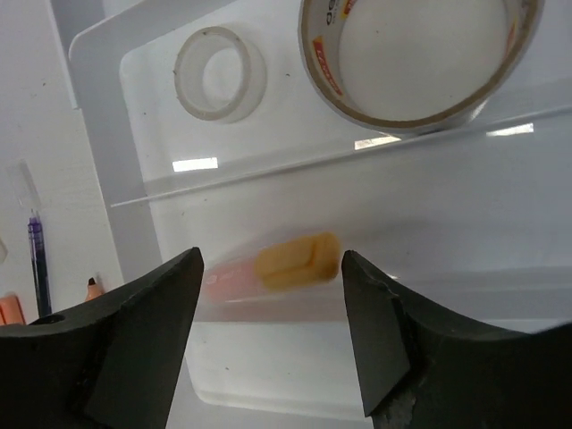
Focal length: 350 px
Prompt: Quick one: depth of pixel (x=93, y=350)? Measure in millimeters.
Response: 67mm

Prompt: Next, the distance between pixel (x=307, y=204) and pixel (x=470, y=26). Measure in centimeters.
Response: 11.5cm

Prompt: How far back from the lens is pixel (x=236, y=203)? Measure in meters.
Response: 0.222m

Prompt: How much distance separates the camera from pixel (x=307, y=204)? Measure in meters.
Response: 0.202m

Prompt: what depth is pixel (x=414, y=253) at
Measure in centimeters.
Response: 18.3cm

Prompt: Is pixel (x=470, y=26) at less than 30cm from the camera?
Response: Yes

